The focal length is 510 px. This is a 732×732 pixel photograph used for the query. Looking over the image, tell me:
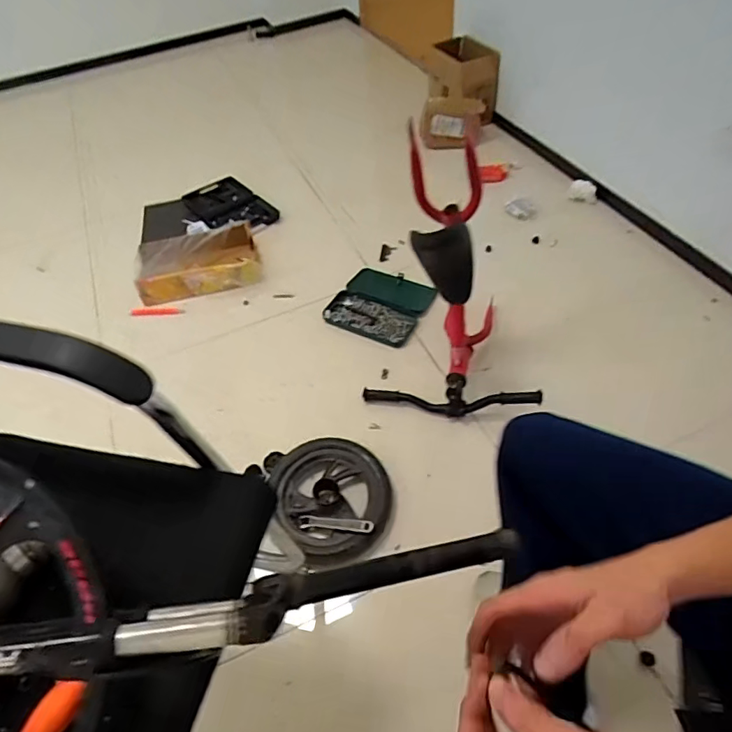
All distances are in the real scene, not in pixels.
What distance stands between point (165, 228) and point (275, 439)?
3.641ft

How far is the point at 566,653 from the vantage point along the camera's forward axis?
31.6cm

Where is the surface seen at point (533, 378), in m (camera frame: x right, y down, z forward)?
(0.421, 0.031, 1.296)

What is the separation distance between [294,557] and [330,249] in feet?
3.900

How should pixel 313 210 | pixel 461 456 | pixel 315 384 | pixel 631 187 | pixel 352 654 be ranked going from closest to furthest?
pixel 352 654, pixel 461 456, pixel 315 384, pixel 631 187, pixel 313 210

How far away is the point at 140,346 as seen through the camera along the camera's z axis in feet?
4.733

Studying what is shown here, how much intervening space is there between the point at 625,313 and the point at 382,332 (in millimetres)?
636

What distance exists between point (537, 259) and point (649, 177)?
348 millimetres

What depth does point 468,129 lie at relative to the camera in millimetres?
1873

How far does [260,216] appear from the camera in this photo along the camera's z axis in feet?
5.768

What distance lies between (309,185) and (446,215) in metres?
0.969

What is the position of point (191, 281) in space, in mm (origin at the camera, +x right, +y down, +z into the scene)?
(-502, -244, 1484)

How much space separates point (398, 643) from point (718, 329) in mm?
1047

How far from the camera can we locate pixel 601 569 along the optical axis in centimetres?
36.4

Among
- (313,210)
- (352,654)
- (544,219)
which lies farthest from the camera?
(313,210)

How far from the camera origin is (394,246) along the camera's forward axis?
158.0 cm

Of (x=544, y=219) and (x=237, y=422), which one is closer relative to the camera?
(x=237, y=422)

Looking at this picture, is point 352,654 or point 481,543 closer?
point 481,543

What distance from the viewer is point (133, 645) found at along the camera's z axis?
409 mm

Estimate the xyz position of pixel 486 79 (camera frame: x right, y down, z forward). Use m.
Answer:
(0.426, -1.012, 1.822)

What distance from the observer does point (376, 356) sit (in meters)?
1.319

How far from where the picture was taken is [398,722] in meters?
0.863

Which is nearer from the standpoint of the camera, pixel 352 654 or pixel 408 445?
pixel 352 654
